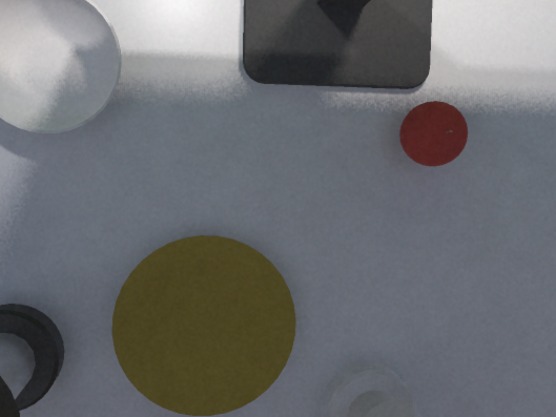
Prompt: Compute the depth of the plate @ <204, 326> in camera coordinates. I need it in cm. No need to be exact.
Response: 64

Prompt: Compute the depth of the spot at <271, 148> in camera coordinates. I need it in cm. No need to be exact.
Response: 64

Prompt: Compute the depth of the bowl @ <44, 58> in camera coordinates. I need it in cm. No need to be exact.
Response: 59

